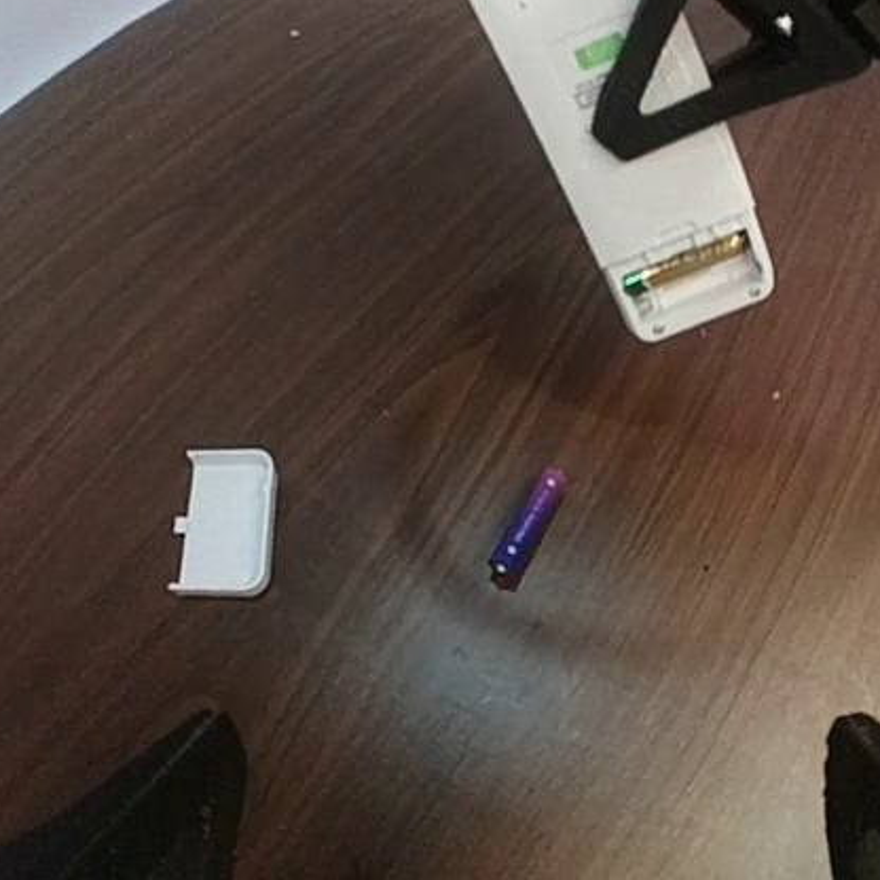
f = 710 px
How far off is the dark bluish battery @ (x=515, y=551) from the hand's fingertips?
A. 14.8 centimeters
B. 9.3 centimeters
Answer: A
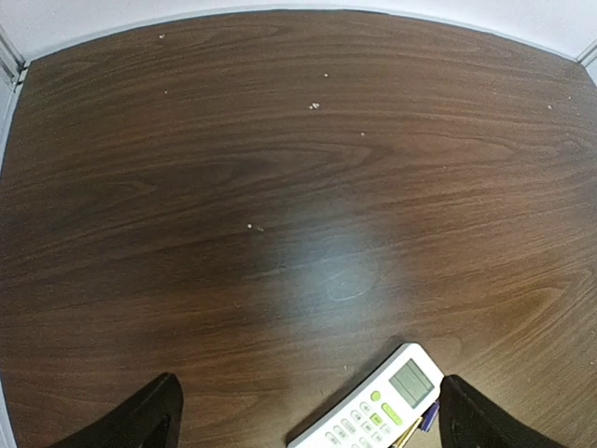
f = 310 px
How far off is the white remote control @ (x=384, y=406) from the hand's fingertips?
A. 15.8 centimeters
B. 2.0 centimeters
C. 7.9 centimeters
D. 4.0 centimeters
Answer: A
